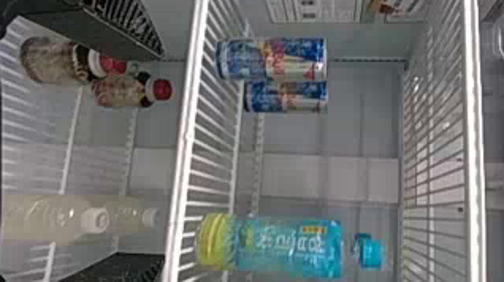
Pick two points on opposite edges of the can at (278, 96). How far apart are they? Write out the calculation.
Physical size ≈ 12.7 cm
Opposite edges: (244, 96), (327, 96)
Apparent size = 327 - 244 = 83 px
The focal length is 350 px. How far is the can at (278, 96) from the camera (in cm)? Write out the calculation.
Depth = focal length · physical size / apparent size = 350 · 12.7 / 83 = 53.6 cm
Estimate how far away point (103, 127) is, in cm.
68.3
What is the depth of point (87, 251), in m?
0.639
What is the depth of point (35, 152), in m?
0.523
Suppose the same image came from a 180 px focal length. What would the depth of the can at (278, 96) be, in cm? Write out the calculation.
Depth = focal length · physical size / apparent size = 180 · 12.7 / 83 = 27.5 cm
